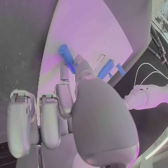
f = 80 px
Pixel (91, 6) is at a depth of 3.4 inches.
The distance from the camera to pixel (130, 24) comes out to 6.6 inches.
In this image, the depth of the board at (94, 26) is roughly 4.4 inches.
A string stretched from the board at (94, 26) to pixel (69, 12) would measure 2.0 inches.
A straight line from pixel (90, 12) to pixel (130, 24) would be 5.9 inches long.
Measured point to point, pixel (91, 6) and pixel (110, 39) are 3.7 inches apart.
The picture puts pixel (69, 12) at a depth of 3.0 inches.
